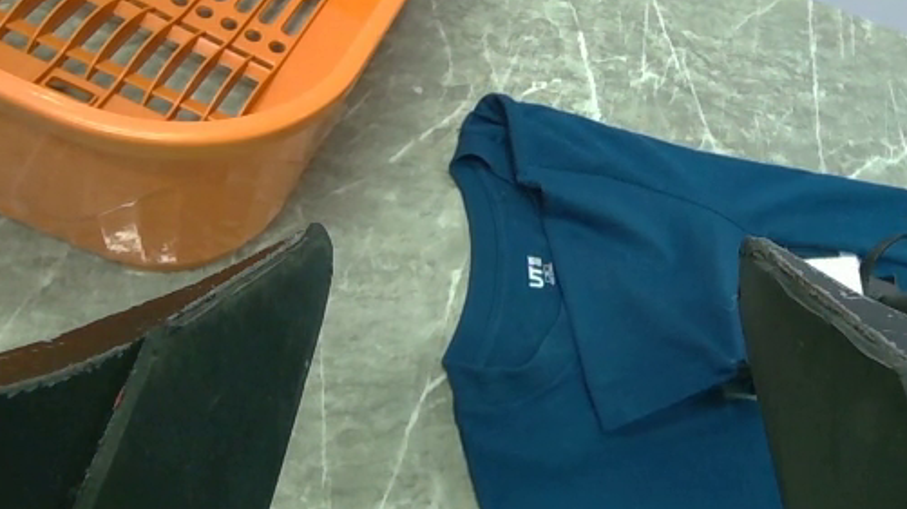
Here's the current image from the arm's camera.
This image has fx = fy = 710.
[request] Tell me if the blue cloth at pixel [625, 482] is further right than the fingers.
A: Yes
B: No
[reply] A
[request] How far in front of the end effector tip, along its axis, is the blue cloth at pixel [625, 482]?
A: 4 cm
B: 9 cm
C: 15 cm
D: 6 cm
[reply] A
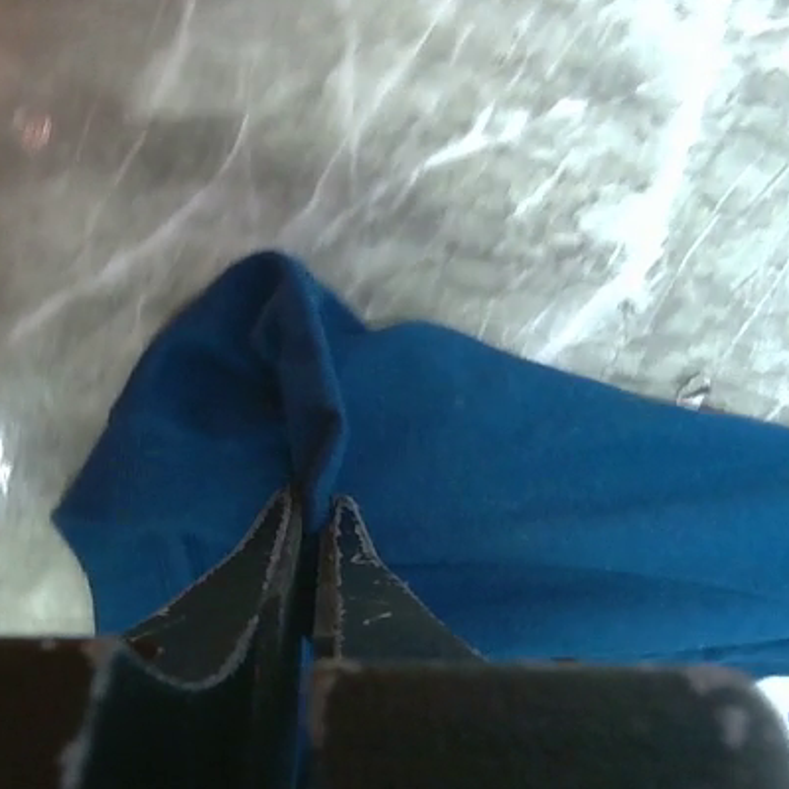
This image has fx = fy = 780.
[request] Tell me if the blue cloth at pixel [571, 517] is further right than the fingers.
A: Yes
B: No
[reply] A
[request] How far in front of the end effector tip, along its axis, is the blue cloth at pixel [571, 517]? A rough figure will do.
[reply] 3 cm
